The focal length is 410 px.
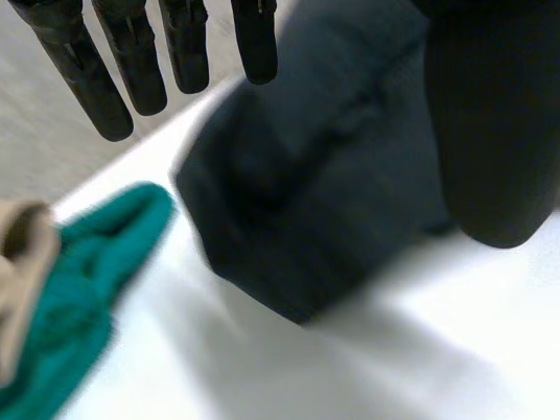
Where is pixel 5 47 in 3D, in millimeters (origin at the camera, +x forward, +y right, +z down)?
(473, -330, -196)

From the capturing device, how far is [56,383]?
20.3 centimetres

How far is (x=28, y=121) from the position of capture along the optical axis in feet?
1.67

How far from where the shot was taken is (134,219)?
0.32 metres

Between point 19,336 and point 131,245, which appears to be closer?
point 19,336

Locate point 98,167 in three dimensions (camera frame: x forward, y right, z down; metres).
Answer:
(0.574, -0.260, -0.061)

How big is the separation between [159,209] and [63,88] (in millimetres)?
312

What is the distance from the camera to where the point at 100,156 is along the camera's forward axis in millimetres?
572

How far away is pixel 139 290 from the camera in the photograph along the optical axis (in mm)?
261

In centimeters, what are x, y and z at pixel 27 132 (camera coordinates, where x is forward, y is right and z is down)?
(51.2, -32.7, -10.1)

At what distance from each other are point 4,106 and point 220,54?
31.3 centimetres

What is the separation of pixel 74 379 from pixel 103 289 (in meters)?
0.05

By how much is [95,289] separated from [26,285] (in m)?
0.04

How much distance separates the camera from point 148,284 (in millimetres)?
263

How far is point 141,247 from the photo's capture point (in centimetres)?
28.9

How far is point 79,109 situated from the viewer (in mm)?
538

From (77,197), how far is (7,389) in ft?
1.32

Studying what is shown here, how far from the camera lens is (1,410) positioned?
0.615 ft

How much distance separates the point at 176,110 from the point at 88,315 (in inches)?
17.89

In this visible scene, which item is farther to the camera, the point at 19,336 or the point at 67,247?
the point at 67,247
